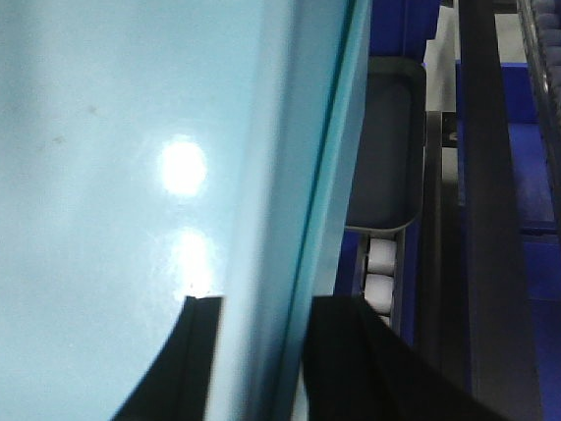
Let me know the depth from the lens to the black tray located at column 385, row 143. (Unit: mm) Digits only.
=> 500
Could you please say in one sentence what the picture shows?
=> The picture shows a close-up of a glossy, pale blue-white object near the dark fingers of a gripper, with a dark tray-like item and deep blue areas behind it.
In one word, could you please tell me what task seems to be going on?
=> Grasping
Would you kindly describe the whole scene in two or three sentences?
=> A smooth, shiny, pale blue-white object with a pale blue-green edge fills the left side of the view, with bright reflections on its surface. Dark gripper fingers reach in from the bottom. Behind and to the right are a dark grey tray-like item with rounded corners, some small white rounded objects, dark upright strips and deep blue surfaces.
